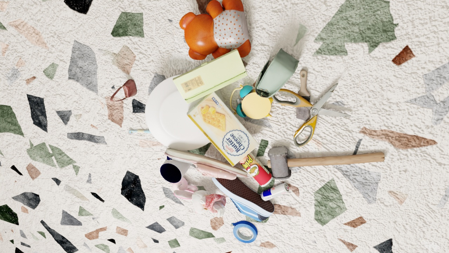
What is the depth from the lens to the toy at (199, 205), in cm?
110.2
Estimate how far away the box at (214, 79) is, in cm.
86.9
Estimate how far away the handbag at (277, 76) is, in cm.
82.9
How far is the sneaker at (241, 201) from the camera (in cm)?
109.0
